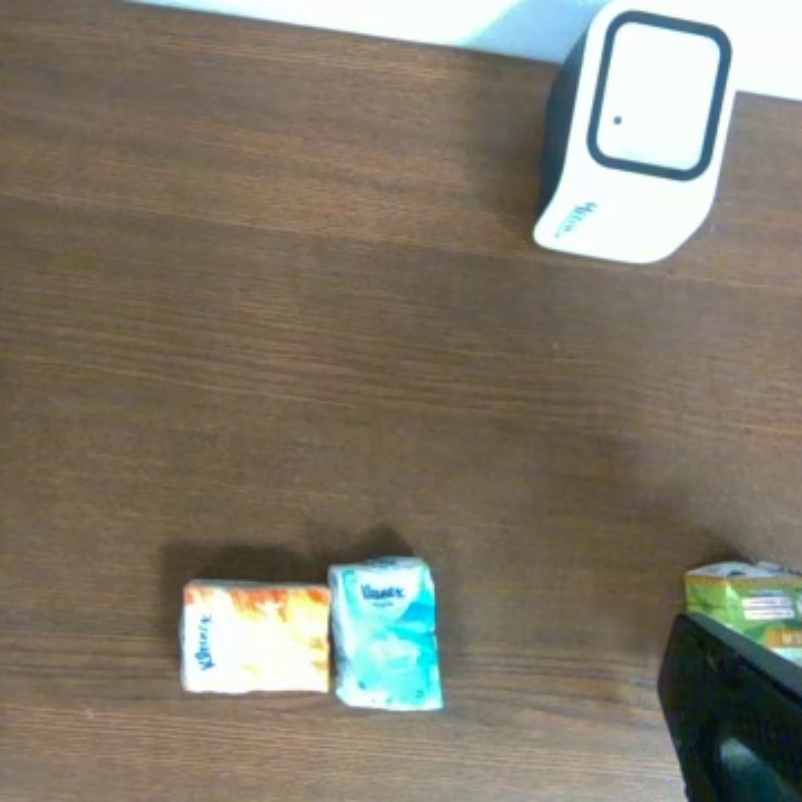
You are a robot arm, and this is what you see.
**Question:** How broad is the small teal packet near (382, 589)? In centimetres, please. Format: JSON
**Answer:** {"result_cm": 5.1}

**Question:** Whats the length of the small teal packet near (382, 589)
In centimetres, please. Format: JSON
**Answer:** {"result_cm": 7.3}

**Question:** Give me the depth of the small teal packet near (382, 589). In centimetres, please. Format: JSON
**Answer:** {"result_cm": 37.1}

